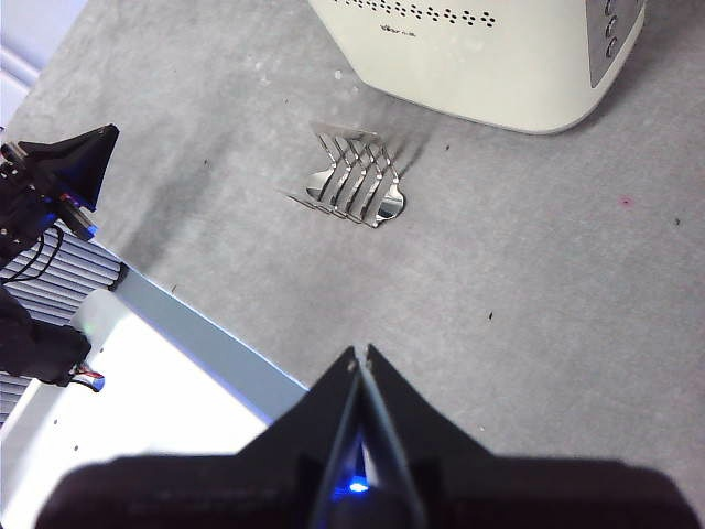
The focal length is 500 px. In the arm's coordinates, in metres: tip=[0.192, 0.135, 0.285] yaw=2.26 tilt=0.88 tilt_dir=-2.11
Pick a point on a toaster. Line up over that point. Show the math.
Toaster: at (496, 45)
Where the gripper would land: (507, 458)
Error right in the image ≈ 0.039 m (as if seen from straight overhead; perspective puts the point's pixel left of the landing spot)
Error up in the image ≈ 0.244 m
Image right, in the arm's axes = (cos(yaw), sin(yaw)) = (cos(2.26), sin(2.26)) = (-0.636, 0.772)
Image up, in the arm's axes = (-sin(yaw), cos(yaw)) = (-0.772, -0.636)
Move = error right × image right + error up × image up = 0.039 × (-0.636, 0.772) + 0.244 × (-0.772, -0.636) = (-0.213, -0.125) m
Goal = tip + move = (0.192, 0.135) + (-0.213, -0.125) = (-0.021, 0.010) m
Length of the move = √((-0.213)² + (-0.125)²) = 0.247 m
Lined up before the move (within 0.02 m)? 0.247 ≥ 0.02, so no
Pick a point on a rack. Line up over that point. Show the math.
Rack: at (355, 180)
Where the gripper would land: (507, 458)
Error right in the image ≈ -0.115 m
Error up in the image ≈ 0.261 m
Image right, in the arm's axes = (cos(yaw), sin(yaw)) = (cos(2.26), sin(2.26)) = (-0.636, 0.772)
Image up, in the arm's axes = (-sin(yaw), cos(yaw)) = (-0.772, -0.636)
Move = error right × image right + error up × image up = -0.115 × (-0.636, 0.772) + 0.261 × (-0.772, -0.636) = (-0.128, -0.255) m
Goal = tip + move = (0.192, 0.135) + (-0.128, -0.255) = (0.064, -0.120) m
Length of the move = √((-0.128)² + (-0.255)²) = 0.285 m
Lined up before the move (within 0.02 m)? 0.285 ≥ 0.02, so no
